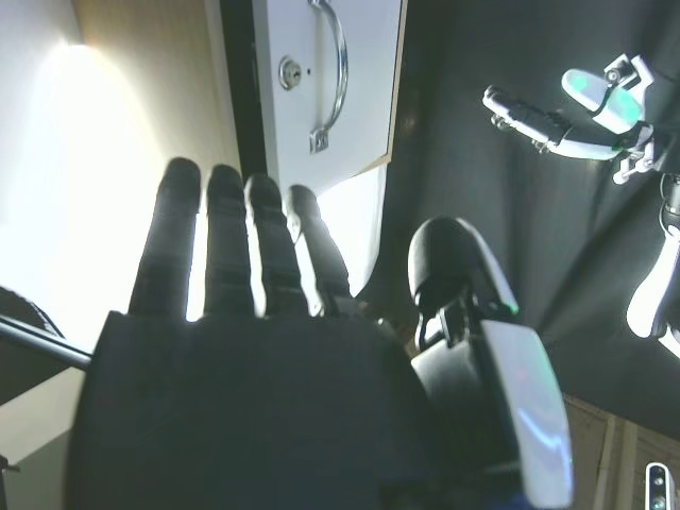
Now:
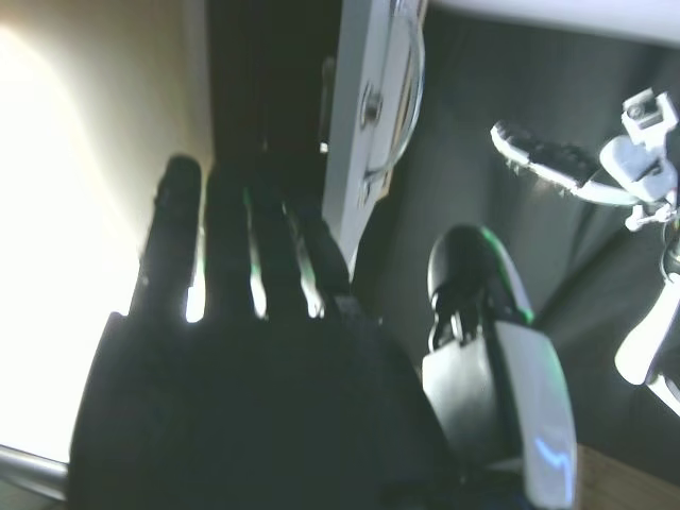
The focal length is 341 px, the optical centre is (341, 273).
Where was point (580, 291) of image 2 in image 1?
[601, 260]
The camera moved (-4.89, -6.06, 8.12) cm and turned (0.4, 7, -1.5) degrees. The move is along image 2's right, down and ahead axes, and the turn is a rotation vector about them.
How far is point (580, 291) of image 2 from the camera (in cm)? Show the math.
Same point in image 1: (601, 260)
Lens distortion: too large to triangulate
Estimated depth ≈ 88.7 cm
